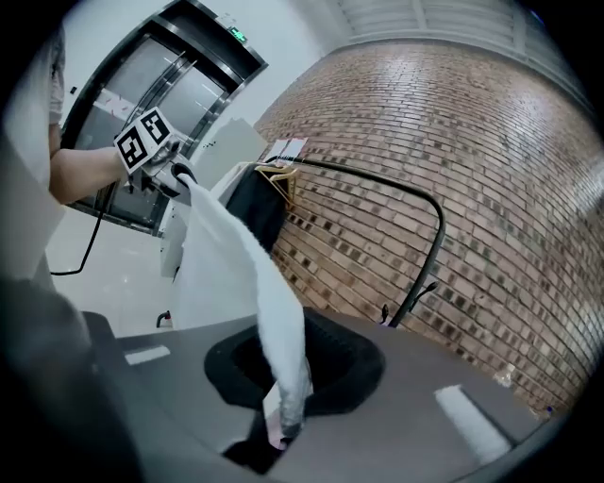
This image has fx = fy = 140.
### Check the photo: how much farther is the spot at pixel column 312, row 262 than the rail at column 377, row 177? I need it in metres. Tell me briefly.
0.294 m farther.

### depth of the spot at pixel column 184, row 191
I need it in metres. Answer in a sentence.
The depth is 0.210 m.

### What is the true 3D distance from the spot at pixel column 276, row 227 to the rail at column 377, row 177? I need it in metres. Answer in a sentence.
That's roughly 0.633 m.

